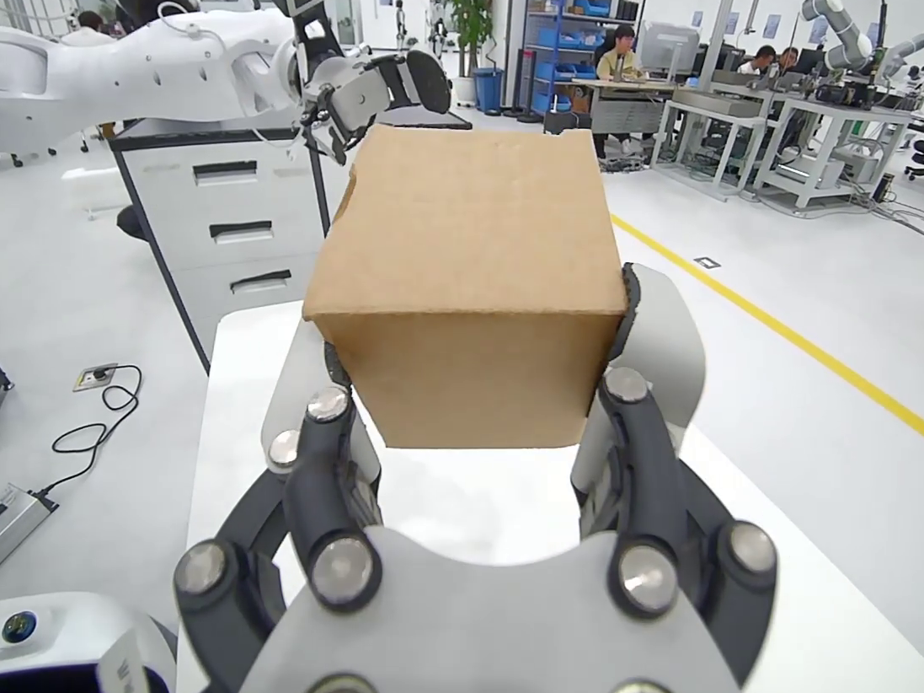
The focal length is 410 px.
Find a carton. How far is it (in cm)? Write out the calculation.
Pixel: (464, 274)
Edges: (309, 286), (626, 293)
Size in the image = sqrt((626 - 309)^2 + (293 - 286)^2) = 317 px
Actual size ≈ 7.7 cm
Depth = focal length * actual size / size in the image = 410 * 7.7 / 317 = 10.0 cm
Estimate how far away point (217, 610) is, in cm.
6.3
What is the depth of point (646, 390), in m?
0.08
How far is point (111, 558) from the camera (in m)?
0.91
